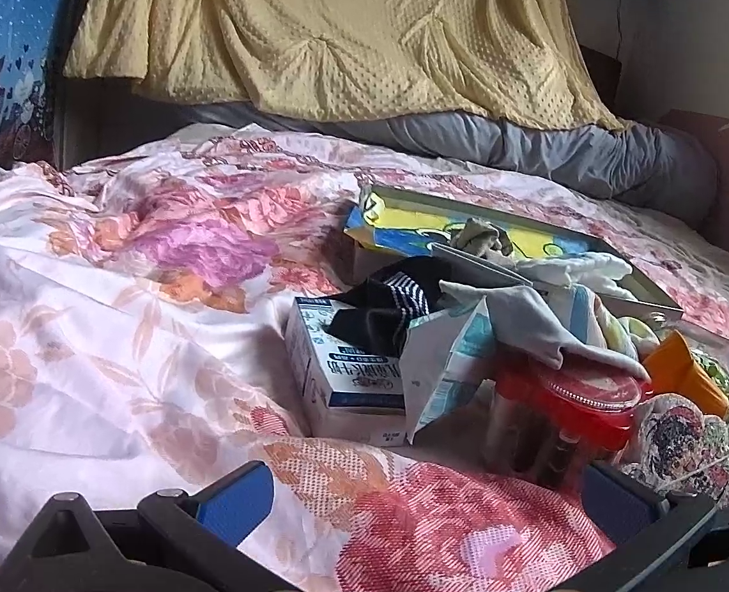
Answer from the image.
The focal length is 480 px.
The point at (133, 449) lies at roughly 6.5 in from the camera.
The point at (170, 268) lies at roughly 13.7 in from the camera.
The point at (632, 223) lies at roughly 41.1 in from the camera.
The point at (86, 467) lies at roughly 5.5 in from the camera.
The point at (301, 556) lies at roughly 6.5 in from the camera.
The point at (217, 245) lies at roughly 17.0 in from the camera.
